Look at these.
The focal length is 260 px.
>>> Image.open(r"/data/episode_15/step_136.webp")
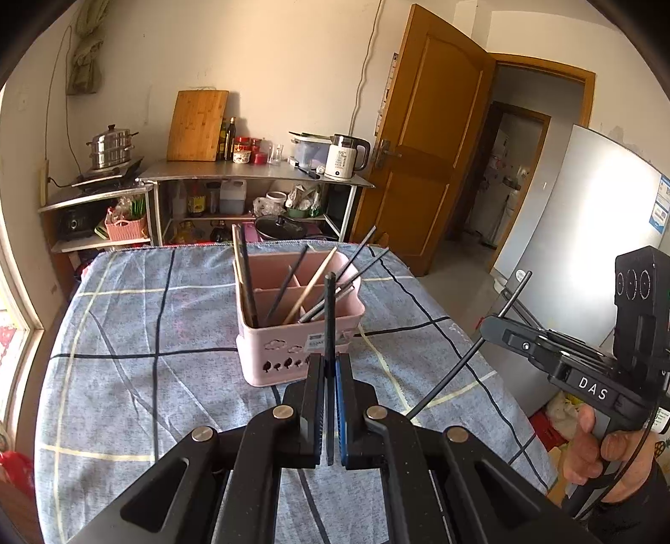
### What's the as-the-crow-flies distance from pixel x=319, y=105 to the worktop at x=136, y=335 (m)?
About 1.611 m.

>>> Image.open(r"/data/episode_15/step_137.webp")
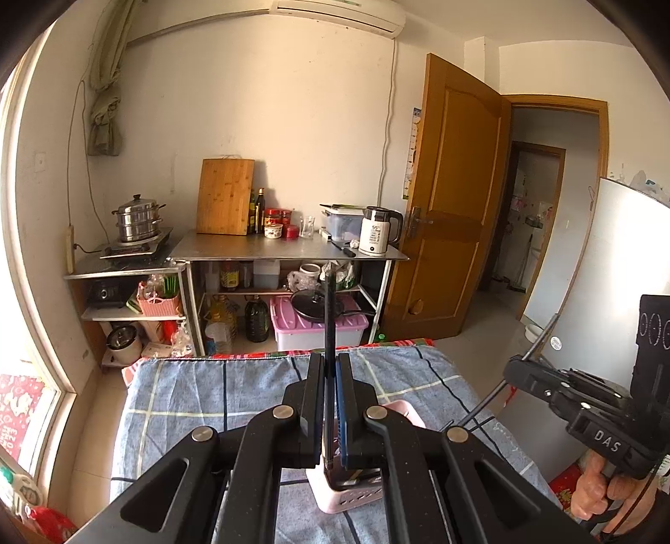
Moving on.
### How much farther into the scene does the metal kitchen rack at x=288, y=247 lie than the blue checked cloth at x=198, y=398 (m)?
About 0.904 m.

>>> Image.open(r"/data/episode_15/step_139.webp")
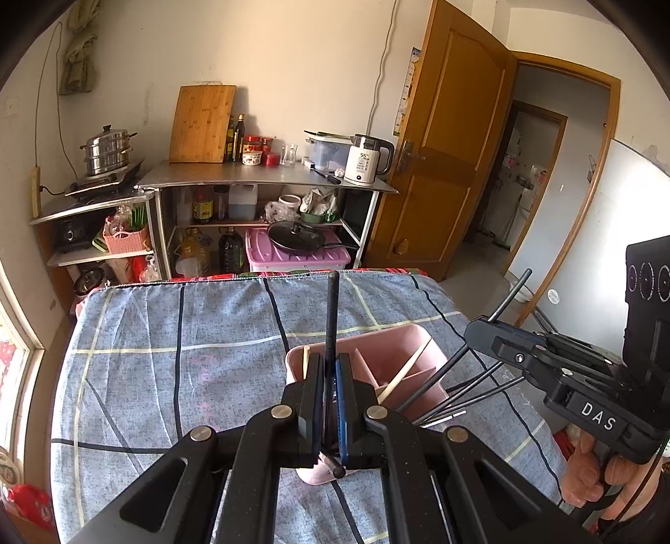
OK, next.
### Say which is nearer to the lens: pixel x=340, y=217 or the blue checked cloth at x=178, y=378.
The blue checked cloth at x=178, y=378.

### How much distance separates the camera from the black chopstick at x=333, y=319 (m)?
About 0.115 m.

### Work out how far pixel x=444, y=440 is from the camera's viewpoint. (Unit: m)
About 0.061 m.

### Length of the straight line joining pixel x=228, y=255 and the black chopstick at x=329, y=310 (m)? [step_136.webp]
About 0.483 m.

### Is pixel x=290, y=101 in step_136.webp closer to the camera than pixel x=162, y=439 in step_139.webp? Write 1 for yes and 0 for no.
0

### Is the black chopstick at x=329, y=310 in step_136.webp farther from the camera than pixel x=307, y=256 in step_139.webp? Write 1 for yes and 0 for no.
0

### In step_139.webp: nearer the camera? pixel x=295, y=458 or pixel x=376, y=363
Pixel x=295, y=458.

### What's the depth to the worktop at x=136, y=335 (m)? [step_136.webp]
About 0.307 m.

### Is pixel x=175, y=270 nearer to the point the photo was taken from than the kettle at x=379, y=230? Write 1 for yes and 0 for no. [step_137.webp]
1

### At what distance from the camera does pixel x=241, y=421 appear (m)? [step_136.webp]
About 0.258 m.

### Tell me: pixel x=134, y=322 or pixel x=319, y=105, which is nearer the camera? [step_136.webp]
Pixel x=134, y=322.

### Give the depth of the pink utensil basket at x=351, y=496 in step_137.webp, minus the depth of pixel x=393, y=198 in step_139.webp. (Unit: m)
-1.164 m.

